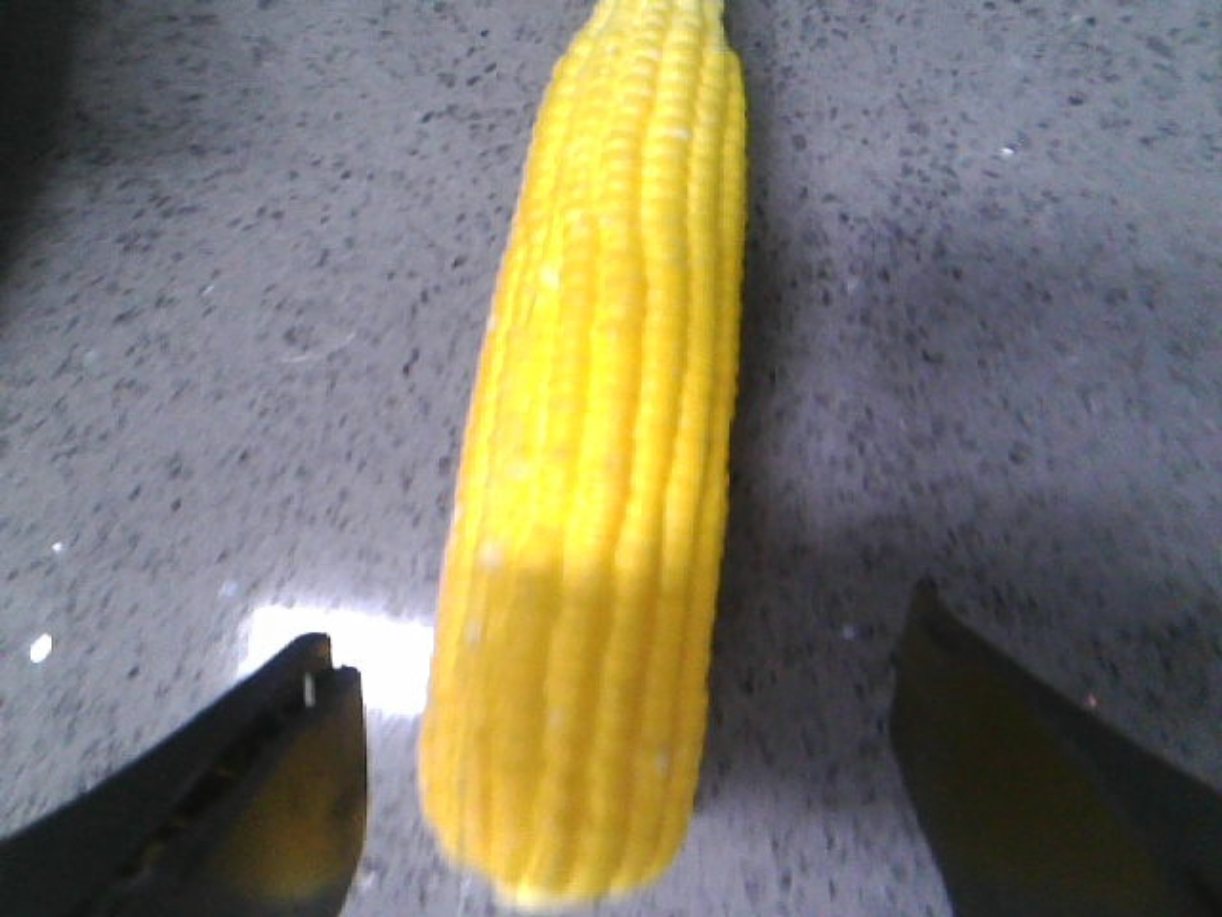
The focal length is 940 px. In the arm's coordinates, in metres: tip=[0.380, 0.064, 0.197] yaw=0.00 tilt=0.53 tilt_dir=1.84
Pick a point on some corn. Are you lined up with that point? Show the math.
Corn: pixel (562, 730)
Going straight down, the gripper lands at: (667, 662)
Error right in the picture ≈ -0.017 m
Error up in the picture ≈ -0.011 m
Picture right, in the arm's axes = (cos(yaw), sin(yaw)) = (cos(0.00), sin(0.00)) = (1.000, 0.000)
Picture up, in the arm's axes = (-sin(yaw), cos(yaw)) = (0.000, 1.000)
Move = error right · picture right + error up · picture up = -0.017 · (1.000, 0.000) + (-0.011) · (0.000, 1.000) = (-0.017, -0.011) m
Target = tip + move = (0.380, 0.064) + (-0.017, -0.011) = (0.363, 0.053) m
Length of the move = √((-0.017)² + (-0.011)²) = 0.02025 m
Lined up (within 0.02 m)? 0.02025 ≥ 0.02, so no
